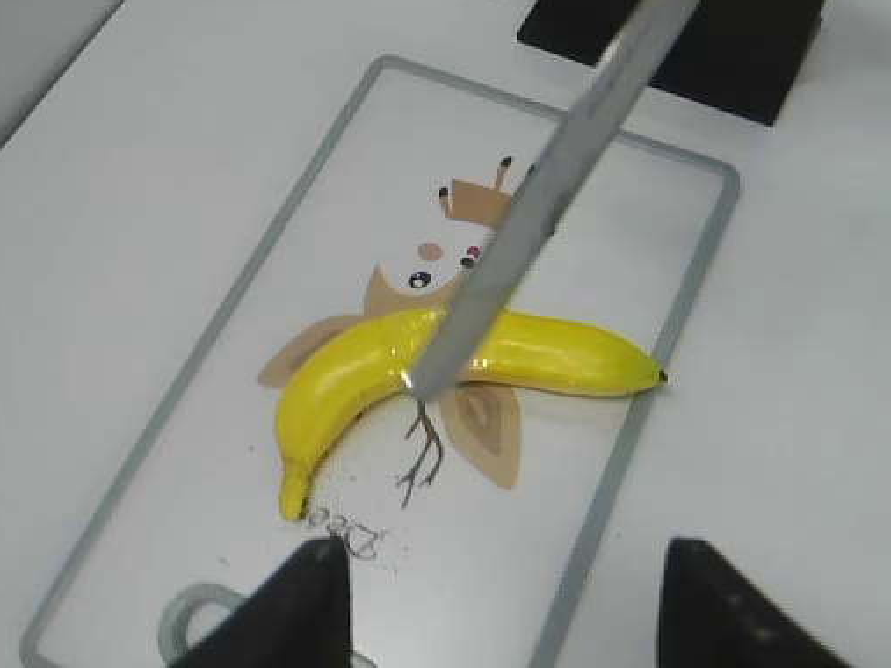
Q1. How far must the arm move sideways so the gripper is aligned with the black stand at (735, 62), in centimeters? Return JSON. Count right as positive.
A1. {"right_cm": 13.2}

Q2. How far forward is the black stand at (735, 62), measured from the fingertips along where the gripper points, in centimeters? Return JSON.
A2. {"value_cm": 40.9}

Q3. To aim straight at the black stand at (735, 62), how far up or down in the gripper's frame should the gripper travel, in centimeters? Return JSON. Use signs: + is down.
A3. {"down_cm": -6.7}

